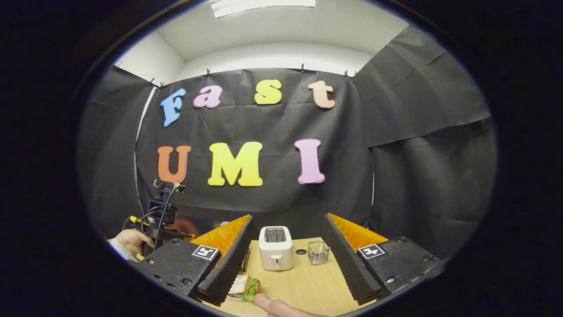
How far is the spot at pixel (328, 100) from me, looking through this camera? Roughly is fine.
90 cm
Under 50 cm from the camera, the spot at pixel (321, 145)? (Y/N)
N
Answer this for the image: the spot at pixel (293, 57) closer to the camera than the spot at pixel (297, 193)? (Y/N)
N
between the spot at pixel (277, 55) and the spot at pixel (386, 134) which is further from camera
the spot at pixel (277, 55)
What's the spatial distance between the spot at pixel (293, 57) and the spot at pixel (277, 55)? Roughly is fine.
17 cm
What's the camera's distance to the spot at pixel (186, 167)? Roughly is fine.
79 cm
